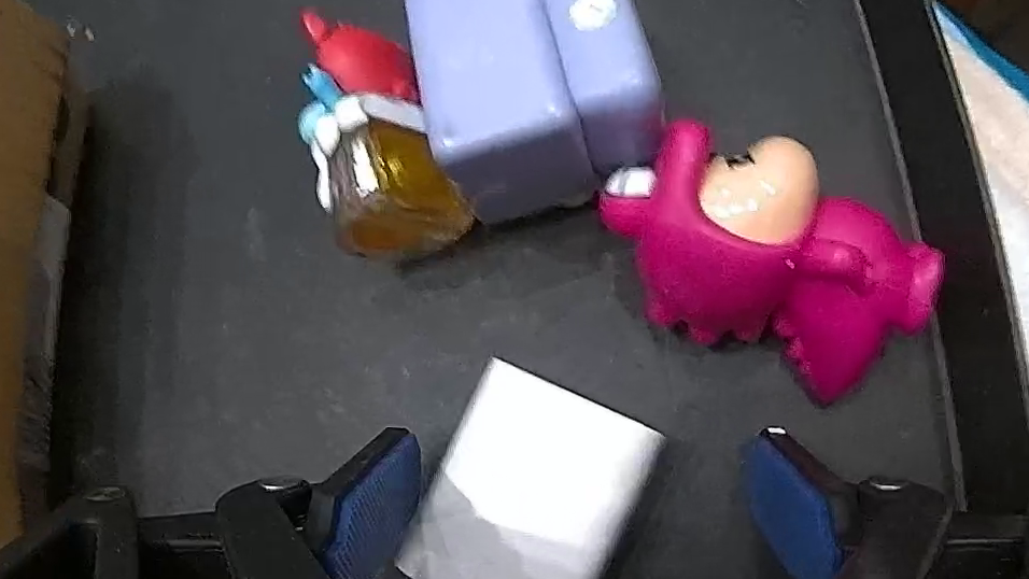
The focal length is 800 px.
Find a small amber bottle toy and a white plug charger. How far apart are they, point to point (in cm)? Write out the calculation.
Small amber bottle toy: pixel (385, 178), depth ≈ 16.0 cm
White plug charger: pixel (537, 516), depth ≈ 14.7 cm
Offset in the image plane ≈ 7.3 cm
Depth offset = 16.0 − 14.7 = 1.3 cm
Distance = √(offset in the image plane² + depth offset²) = √(7.3² + 1.3²) = 7.4 cm
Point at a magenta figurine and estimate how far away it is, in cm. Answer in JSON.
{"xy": [758, 251], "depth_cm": 14.5}
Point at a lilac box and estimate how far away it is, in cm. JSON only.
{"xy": [525, 73], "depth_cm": 14.9}
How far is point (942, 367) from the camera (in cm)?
16.4
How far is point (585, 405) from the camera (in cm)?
15.3
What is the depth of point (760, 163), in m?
0.15
